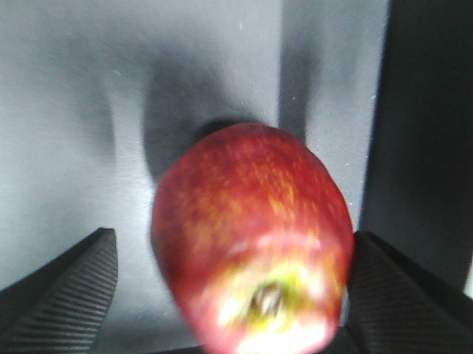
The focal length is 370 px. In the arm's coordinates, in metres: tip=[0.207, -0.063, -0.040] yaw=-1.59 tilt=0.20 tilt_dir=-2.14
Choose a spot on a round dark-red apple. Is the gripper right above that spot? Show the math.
Round dark-red apple: at (252, 231)
Going straight down, the gripper lands at: (238, 256)
Offset right in the picture ~ 0.001 m
Offset up in the picture ~ 0.022 m
Picture right, in the arm's axes = (cos(yaw), sin(yaw)) = (cos(-1.59), sin(-1.59)) = (-0.019, -1.000)
Picture up, in the arm's axes = (-sin(yaw), cos(yaw)) = (1.000, -0.019)
Move = offset right * picture right + offset up * picture up = 0.001 * (-0.019, -1.000) + 0.022 * (1.000, -0.019) = (0.022, -0.001) m
New position = tip + move = (0.207, -0.063) + (0.022, -0.001) = (0.229, -0.064) m
Length of the move = sqrt(0.022**2 + (-0.001)**2) = 0.022 m
Lined up (within 0.02 m)? 0.022 >= 0.02, so no
